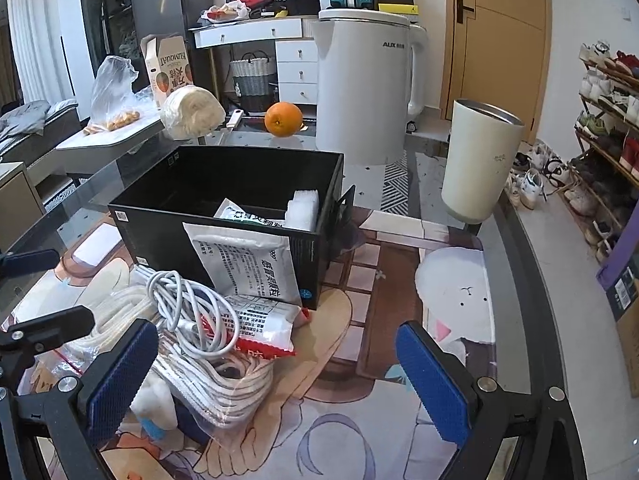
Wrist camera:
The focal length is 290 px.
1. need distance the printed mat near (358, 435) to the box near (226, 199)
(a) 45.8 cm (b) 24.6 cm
b
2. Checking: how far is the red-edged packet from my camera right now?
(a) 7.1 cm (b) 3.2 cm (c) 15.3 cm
c
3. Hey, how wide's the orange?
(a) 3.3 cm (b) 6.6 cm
b
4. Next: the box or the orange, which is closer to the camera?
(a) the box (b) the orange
a
